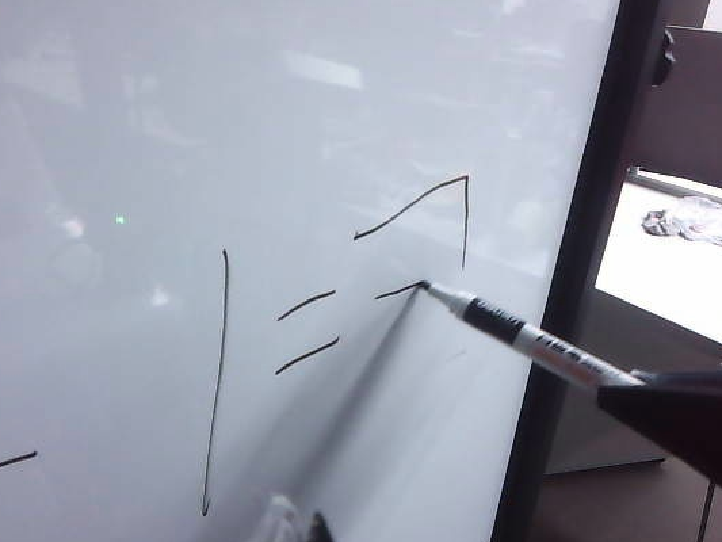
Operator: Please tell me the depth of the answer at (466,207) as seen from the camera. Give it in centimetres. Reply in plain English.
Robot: The answer at (466,207) has a depth from the camera of 33.4 cm.
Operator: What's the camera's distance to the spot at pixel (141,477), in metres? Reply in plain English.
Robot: Relative to the camera, the spot at pixel (141,477) sits at a depth of 0.245 m.
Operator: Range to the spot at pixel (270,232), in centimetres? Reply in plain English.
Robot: Looking through the camera, the spot at pixel (270,232) is about 24.6 cm away.
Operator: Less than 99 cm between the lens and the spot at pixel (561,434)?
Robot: no
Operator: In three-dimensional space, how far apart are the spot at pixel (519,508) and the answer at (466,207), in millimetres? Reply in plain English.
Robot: The distance from the spot at pixel (519,508) to the answer at (466,207) is 324 mm.
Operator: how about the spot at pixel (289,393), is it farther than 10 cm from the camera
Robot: yes
